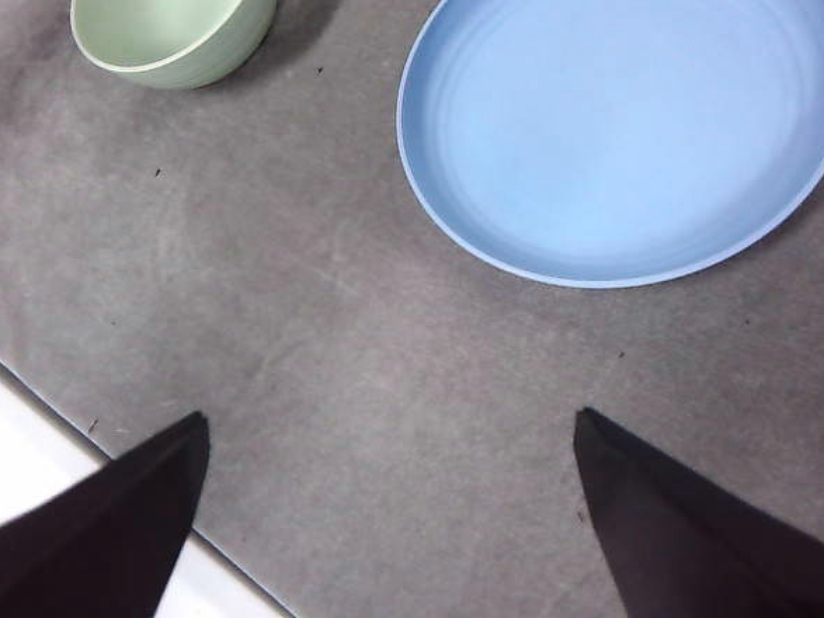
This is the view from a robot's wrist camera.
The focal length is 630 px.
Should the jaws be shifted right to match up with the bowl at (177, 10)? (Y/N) N.
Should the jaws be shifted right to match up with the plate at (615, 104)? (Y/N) Y.
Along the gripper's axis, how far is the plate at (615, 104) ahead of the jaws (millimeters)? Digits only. 217
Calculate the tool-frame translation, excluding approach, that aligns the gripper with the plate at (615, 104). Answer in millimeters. 109 to the right / 39 up
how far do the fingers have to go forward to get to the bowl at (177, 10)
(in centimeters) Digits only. 37.6
